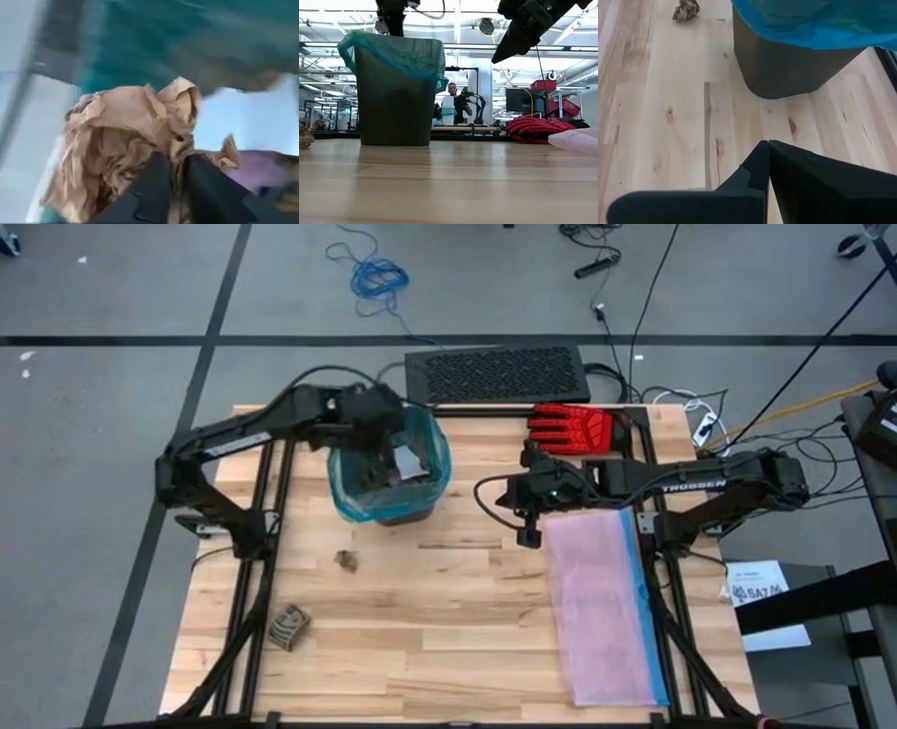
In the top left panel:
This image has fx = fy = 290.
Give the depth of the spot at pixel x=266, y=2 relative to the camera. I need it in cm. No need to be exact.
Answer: About 17 cm
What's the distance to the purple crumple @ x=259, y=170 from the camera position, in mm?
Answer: About 216 mm
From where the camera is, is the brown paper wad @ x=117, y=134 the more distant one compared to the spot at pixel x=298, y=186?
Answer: Nope
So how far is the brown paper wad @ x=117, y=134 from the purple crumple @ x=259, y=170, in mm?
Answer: About 146 mm
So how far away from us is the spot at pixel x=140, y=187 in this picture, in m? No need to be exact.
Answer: About 0.08 m
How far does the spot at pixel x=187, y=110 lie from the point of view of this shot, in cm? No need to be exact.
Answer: About 11 cm
